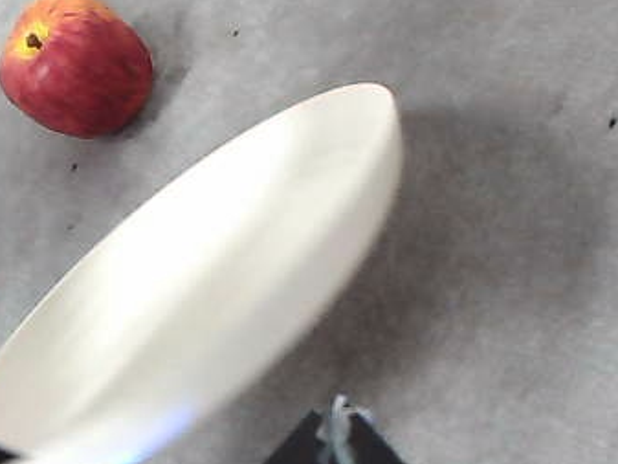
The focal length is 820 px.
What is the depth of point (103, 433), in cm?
26.6
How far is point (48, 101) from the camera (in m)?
0.424
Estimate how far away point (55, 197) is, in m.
0.478
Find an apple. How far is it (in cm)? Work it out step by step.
Pixel: (74, 65)
Endpoints: (30, 116), (119, 19)
Size in pixels = √((119 - 30)² + (116 - 19)²) = 132 px
Physical size ≈ 6.9 cm
Depth = focal length · physical size / size in pixels = 820 · 6.9 / 132 = 42.9 cm
